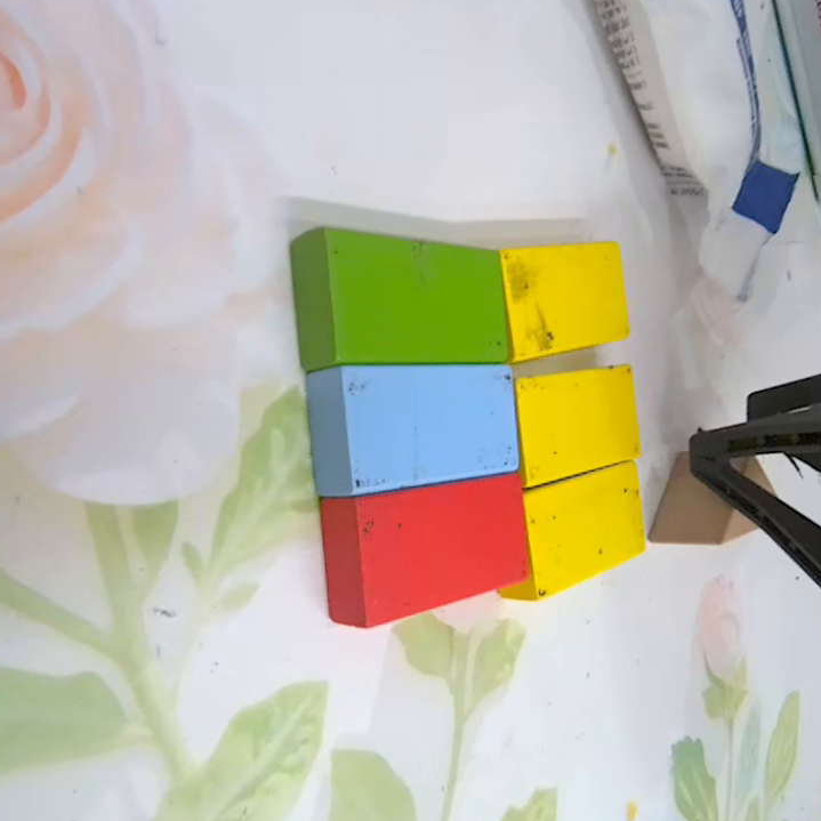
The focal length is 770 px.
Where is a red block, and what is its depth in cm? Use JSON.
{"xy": [428, 546], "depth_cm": 19.6}
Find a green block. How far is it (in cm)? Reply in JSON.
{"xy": [391, 298], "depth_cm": 18.9}
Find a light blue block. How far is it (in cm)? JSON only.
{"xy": [405, 426], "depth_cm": 19.2}
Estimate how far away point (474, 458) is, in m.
0.208
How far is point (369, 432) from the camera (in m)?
0.184
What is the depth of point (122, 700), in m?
0.158
